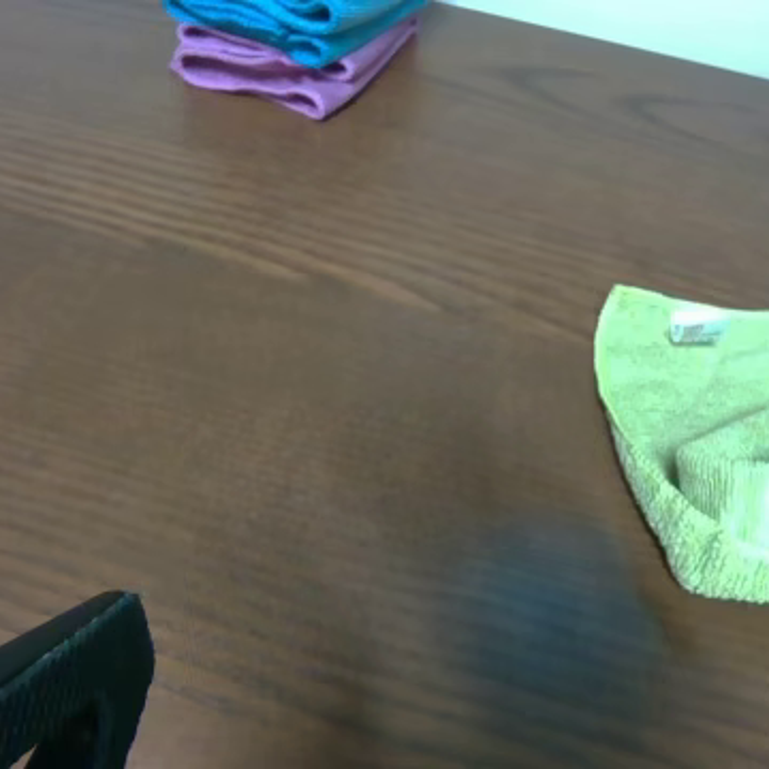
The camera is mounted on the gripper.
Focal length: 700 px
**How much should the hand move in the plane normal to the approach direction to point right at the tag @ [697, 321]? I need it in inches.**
Go 4.5 inches right and 1.9 inches down.

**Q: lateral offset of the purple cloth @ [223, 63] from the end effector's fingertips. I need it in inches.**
Should be 5.6 inches left.

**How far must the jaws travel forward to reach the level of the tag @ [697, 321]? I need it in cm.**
Close to 24.5 centimetres.

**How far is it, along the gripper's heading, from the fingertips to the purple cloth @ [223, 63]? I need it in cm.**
Roughly 37.8 centimetres ahead of the tips.

